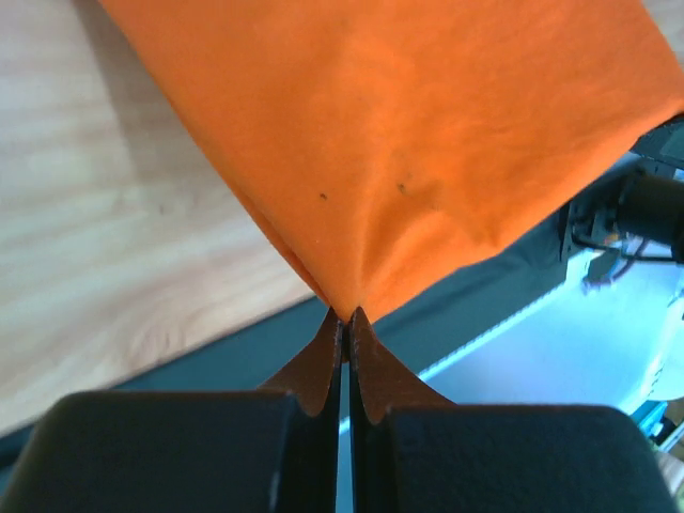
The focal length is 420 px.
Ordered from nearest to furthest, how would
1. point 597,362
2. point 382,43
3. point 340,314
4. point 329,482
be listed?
point 329,482, point 340,314, point 382,43, point 597,362

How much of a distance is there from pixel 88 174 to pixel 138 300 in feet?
0.21

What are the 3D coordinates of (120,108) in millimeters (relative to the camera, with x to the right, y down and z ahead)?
(-93, -61, 167)

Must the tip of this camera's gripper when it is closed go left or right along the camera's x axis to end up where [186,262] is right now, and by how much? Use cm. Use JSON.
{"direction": "left", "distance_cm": 8.0}

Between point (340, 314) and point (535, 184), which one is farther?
point (535, 184)

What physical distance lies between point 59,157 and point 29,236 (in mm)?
35

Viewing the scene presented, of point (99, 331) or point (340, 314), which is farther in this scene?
point (99, 331)

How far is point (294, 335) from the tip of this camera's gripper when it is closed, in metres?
0.12

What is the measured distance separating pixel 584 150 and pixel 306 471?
0.19 m

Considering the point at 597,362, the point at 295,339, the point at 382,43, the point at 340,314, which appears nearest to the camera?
the point at 340,314

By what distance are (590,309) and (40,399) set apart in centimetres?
53.8

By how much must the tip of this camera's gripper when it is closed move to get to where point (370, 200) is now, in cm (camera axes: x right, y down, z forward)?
(0.9, -4.3, 1.0)

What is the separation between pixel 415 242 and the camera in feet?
0.53

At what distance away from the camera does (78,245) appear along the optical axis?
0.585ft

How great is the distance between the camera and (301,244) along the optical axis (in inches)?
5.51

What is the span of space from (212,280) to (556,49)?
7.93 inches

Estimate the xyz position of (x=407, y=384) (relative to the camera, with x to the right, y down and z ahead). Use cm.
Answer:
(1.1, 2.4, 8.1)

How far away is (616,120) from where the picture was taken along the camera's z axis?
0.18m

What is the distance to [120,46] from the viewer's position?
16.0 centimetres

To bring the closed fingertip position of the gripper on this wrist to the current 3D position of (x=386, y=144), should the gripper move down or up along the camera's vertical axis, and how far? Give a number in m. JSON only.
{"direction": "up", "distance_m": 0.068}

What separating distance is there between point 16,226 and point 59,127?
4.3 cm

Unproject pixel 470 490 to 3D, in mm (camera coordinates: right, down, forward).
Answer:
(9, 16, 29)

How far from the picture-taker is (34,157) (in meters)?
0.16

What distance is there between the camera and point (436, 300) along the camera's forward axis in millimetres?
328

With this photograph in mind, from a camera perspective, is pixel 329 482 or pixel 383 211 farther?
pixel 383 211

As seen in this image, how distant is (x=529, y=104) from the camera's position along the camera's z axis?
0.19m

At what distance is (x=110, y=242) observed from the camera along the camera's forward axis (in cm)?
18.5
